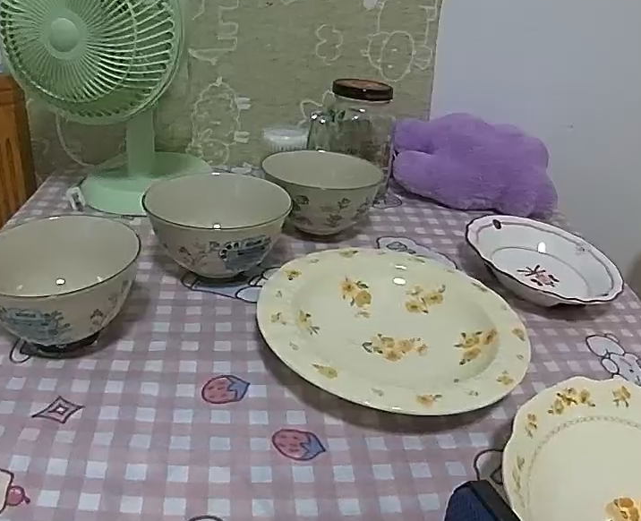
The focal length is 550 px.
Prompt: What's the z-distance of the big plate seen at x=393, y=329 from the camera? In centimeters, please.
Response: About 43.1 cm.

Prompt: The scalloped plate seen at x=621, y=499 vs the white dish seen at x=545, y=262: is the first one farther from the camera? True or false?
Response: False.

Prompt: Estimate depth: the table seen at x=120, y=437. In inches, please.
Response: About 12.1 in.

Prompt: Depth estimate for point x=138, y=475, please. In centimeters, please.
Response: About 28.2 cm.

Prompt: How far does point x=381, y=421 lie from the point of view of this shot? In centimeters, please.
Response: About 34.9 cm.

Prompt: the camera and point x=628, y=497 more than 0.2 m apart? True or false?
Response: True.

